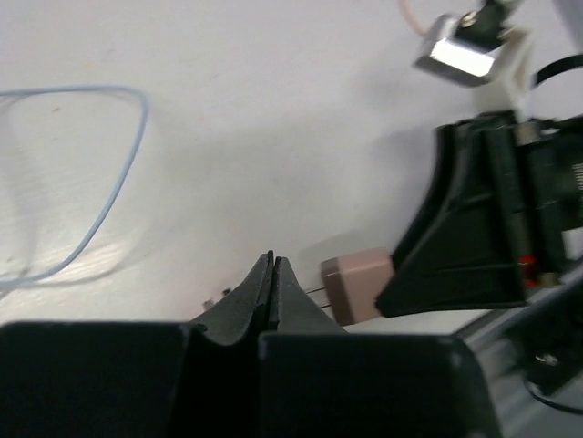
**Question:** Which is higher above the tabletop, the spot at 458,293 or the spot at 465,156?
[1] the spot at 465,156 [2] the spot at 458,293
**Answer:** 1

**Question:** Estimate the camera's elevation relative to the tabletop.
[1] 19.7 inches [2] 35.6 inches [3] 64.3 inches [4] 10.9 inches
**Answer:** 4

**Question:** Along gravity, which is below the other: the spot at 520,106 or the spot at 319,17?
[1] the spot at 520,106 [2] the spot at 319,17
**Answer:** 2

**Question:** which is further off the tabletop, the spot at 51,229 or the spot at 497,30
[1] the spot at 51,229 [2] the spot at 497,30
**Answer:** 2

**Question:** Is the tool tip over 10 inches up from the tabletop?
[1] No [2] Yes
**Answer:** 1

